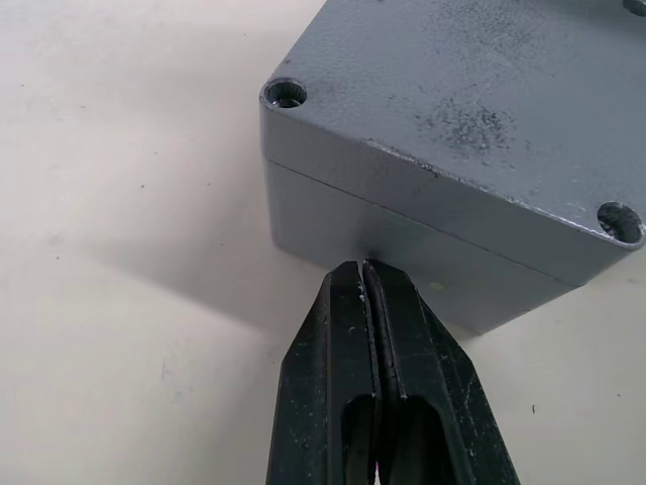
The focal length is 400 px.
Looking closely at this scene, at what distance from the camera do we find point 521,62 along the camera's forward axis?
0.082 meters

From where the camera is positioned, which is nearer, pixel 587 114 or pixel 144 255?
pixel 587 114

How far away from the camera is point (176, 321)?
104mm

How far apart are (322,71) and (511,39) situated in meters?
0.045

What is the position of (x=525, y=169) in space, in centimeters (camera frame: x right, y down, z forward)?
(3.5, -1.2, 6.8)

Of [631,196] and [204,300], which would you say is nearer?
[631,196]

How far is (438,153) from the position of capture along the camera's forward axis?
68mm

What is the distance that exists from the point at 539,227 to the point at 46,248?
0.123m

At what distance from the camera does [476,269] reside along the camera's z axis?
8.1 cm

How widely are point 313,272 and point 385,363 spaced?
5.2 cm

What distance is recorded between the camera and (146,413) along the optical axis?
0.307 feet

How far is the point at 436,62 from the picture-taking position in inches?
3.14

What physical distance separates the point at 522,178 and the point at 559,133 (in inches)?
0.59

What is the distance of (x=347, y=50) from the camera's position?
7.7 cm

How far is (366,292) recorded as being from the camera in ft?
0.260

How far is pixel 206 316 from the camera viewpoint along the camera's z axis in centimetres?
10.5

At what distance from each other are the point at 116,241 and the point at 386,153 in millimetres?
84

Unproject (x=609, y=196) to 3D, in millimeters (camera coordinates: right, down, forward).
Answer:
(48, -8, 66)

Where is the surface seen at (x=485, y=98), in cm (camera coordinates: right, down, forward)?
(3.0, -2.6, 7.3)

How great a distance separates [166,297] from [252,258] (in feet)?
0.083
